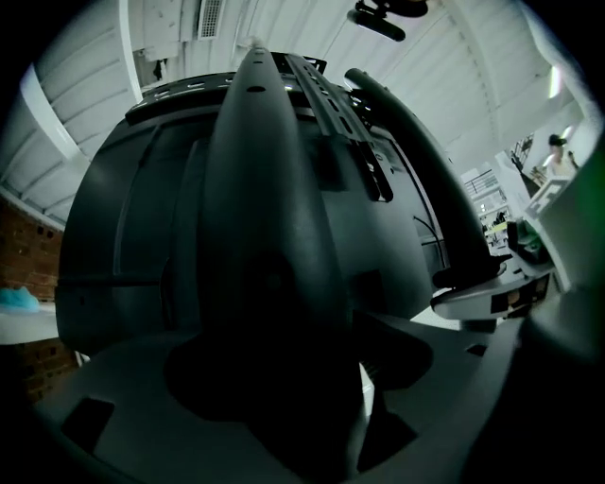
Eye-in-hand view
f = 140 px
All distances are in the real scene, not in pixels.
- Give me the direct distance from point (407, 190) to point (174, 182).
- That's roughly 0.433 m.
- How much distance separates the camera from point (407, 190)?
- 0.272 m from the camera.
- Could you estimate how far point (174, 182) is from the camera?
- I'd estimate 0.147 m.
